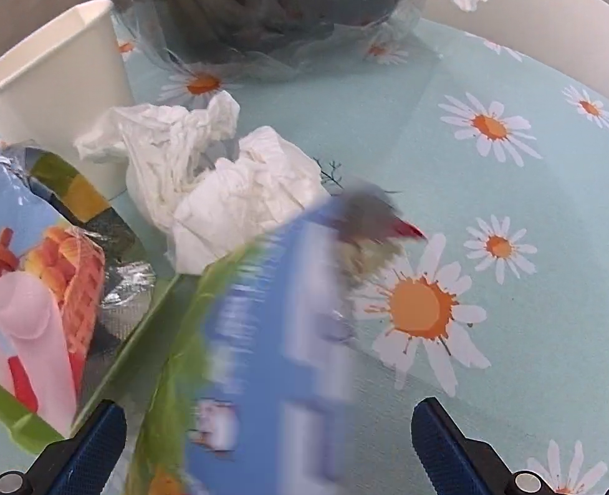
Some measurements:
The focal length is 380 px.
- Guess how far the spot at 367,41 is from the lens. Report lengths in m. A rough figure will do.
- ~0.24 meters
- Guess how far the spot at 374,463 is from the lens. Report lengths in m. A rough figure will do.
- ~0.11 meters
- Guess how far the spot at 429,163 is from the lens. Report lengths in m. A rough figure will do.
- ~0.19 meters
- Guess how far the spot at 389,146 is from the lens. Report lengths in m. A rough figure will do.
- ~0.20 meters
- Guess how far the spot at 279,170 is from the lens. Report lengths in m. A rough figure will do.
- ~0.13 meters
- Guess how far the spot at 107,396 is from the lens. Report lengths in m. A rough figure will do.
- ~0.12 meters
